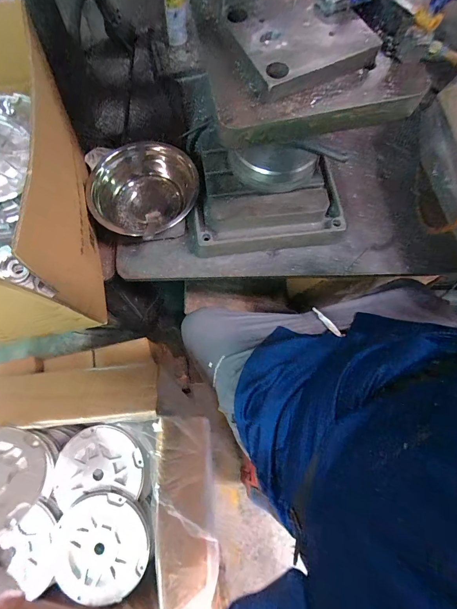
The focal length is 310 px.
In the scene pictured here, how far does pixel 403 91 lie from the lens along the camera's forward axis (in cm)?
38.9

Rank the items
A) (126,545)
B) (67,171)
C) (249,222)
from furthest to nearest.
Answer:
1. (249,222)
2. (67,171)
3. (126,545)

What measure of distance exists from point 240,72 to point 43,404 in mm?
559

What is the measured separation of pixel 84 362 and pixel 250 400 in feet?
1.24

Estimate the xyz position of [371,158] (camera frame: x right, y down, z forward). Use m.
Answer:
(0.296, -0.311, 0.683)

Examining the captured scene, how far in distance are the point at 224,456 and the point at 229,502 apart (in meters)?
0.15

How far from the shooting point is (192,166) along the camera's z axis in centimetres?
65.6

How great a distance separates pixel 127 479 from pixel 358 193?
724mm

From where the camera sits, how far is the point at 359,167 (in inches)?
27.40

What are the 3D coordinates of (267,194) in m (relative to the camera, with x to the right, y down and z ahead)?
(0.074, -0.222, 0.626)

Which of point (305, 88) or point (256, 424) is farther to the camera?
point (256, 424)

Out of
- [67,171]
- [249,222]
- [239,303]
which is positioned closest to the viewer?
[67,171]

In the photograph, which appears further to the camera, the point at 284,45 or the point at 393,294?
the point at 393,294

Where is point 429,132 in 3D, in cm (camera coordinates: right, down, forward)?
(37.7, -33.0, 62.4)

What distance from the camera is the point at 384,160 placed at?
2.235 feet

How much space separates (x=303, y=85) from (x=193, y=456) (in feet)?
1.78

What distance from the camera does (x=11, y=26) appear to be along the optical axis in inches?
16.10

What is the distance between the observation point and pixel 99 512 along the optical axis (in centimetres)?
45.6

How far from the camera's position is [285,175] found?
0.59 m

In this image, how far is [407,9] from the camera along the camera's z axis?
0.39 m

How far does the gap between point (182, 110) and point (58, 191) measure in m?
0.59

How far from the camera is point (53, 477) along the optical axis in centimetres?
47.2

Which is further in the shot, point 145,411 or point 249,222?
point 249,222
